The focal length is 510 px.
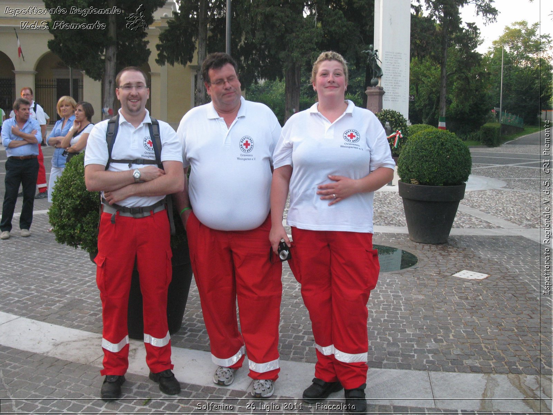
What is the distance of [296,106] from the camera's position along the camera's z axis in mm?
30594

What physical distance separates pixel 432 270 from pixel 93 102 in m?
29.9

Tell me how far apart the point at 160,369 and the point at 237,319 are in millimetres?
1281

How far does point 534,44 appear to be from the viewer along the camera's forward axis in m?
55.7

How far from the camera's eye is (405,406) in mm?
3127

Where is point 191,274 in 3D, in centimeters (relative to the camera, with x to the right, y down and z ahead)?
(-70, 55, 424)

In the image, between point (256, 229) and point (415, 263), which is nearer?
point (256, 229)

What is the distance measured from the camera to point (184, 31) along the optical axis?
30.2 m

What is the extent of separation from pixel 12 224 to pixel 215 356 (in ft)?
19.8

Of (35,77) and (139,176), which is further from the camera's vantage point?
(35,77)

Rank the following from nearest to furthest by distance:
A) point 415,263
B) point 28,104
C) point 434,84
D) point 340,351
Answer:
point 340,351 < point 415,263 < point 28,104 < point 434,84

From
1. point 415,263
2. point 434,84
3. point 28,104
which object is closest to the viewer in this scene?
point 415,263

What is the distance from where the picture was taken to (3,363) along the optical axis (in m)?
3.69

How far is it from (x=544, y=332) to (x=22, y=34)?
33.7 metres

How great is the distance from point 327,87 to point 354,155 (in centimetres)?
45

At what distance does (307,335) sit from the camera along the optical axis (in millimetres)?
4203

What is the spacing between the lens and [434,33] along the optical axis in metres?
35.1

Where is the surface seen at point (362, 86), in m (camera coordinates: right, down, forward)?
(11.42, -16.10, 68.44)

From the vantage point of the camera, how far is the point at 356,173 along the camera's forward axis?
3.18m

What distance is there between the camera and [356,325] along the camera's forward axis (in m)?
3.15

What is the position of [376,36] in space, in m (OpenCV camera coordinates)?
(3.32, -5.70, 17.14)

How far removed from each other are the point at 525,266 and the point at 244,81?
28332mm

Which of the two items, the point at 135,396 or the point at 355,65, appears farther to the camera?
the point at 355,65
